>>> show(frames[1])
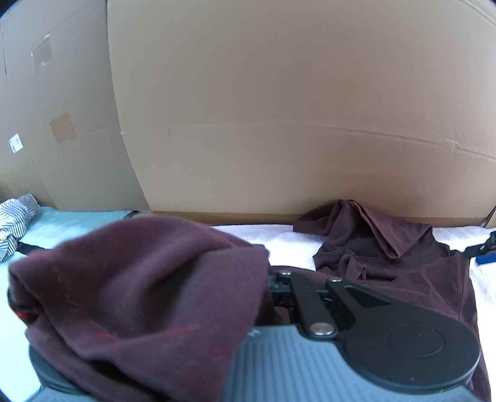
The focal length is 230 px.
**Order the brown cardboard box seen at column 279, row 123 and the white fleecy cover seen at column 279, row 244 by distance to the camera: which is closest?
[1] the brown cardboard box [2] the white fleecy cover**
1

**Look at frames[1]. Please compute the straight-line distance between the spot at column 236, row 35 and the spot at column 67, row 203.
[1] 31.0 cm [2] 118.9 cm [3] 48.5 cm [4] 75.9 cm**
3

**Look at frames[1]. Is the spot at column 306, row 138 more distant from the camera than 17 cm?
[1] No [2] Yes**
2

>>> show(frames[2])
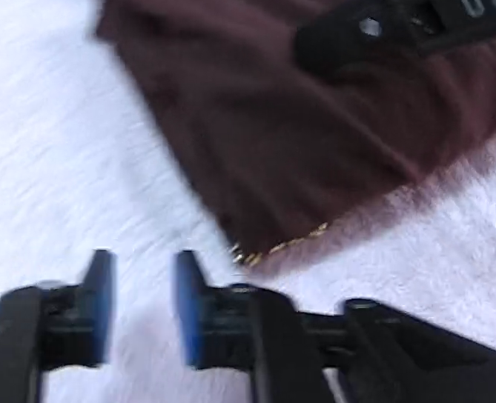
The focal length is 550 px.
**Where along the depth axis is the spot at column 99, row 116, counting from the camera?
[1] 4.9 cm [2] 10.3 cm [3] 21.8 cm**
3

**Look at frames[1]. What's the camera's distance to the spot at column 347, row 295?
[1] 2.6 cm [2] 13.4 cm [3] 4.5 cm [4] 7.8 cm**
4

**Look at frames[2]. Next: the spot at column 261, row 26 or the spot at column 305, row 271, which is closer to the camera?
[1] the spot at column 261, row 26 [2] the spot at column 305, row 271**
2

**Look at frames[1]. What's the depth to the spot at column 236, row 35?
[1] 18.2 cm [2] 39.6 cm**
1

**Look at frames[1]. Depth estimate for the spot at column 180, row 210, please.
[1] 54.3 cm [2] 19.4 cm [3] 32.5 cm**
3

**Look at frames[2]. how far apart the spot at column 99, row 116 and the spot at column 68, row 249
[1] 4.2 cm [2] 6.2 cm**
2

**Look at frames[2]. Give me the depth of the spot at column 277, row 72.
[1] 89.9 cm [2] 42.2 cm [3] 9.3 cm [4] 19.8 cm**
4

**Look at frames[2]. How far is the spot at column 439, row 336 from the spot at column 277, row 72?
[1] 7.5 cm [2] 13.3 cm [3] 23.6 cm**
2

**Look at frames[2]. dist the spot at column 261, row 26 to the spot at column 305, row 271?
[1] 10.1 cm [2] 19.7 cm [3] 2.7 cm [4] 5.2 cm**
1

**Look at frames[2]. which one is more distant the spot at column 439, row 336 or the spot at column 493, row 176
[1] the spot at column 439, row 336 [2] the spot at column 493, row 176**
2

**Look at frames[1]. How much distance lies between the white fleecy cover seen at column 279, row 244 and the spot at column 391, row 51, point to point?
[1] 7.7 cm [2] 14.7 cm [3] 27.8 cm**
3

